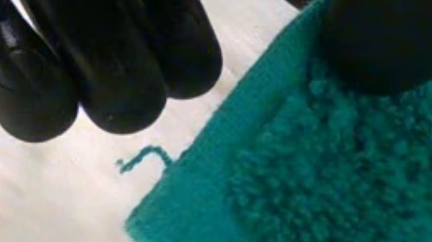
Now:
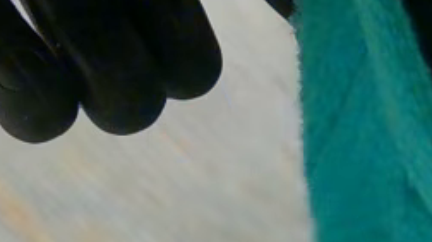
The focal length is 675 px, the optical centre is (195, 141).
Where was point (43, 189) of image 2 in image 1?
out of view
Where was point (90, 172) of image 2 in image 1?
out of view
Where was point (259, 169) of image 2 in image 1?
out of view
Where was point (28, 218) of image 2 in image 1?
out of view
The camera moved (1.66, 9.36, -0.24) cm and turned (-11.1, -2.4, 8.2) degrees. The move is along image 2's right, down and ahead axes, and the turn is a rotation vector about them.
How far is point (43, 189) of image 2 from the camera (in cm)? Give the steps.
Same point in image 1: out of view, so can't triangulate
Estimated depth ~ 51.8 cm
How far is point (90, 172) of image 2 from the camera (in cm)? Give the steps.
Same point in image 1: out of view, so can't triangulate
Estimated depth ~ 51.5 cm
